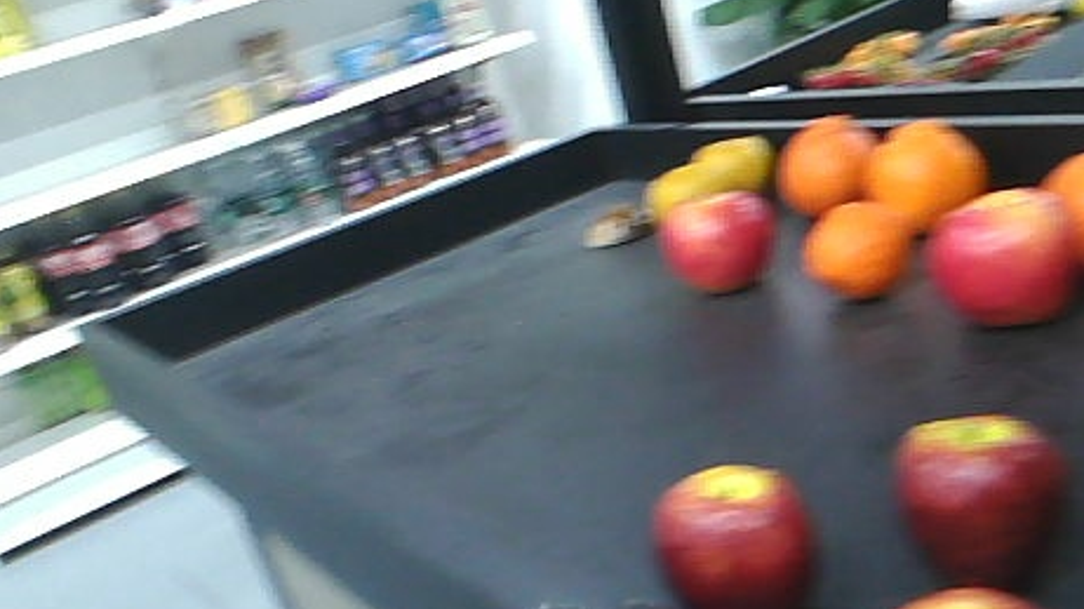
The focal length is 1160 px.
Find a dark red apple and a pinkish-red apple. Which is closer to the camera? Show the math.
Dark red apple: at (734, 537), depth ≈ 53.4 cm
Pinkish-red apple: at (1002, 255), depth ≈ 78.5 cm
Compare the depths: 53.4 < 78.5
Closer to the camera: dark red apple
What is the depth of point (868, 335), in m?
0.880
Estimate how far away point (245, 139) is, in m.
2.909
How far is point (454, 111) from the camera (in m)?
3.272
